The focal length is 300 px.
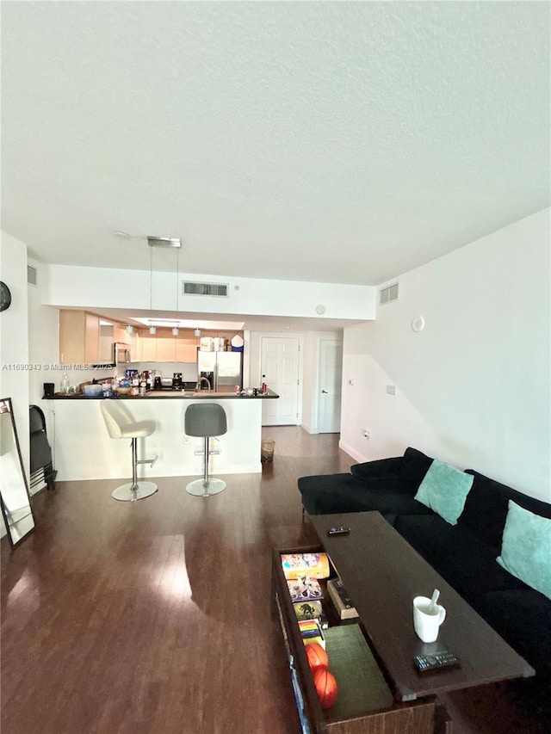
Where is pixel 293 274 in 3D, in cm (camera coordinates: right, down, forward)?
(23, -119, 385)

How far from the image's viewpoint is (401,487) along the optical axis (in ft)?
9.50

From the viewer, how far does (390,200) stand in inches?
79.8

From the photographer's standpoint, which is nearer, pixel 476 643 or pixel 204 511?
pixel 476 643

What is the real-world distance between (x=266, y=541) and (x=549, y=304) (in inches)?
112

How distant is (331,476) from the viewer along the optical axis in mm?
3172

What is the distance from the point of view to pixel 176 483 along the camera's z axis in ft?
12.6

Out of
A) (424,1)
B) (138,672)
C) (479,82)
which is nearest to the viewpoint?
(424,1)

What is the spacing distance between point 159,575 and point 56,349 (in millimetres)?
3243

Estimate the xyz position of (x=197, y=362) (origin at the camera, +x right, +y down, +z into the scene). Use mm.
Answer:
(-1733, -96, 6688)

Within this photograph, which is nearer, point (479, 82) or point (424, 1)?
point (424, 1)

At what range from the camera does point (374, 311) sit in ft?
14.5

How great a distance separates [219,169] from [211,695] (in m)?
2.74

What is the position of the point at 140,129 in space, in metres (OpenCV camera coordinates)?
(-0.64, -1.13, 1.43)

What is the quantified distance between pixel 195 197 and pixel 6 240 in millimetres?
1949

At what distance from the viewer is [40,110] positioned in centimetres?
133

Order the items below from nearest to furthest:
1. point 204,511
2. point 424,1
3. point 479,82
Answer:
point 424,1
point 479,82
point 204,511

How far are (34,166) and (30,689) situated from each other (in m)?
2.74

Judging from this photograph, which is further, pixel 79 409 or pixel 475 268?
pixel 79 409

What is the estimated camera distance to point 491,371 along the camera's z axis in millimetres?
2477

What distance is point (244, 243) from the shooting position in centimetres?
287

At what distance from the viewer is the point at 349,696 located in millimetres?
1236

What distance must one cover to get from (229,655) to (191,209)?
2.83 meters
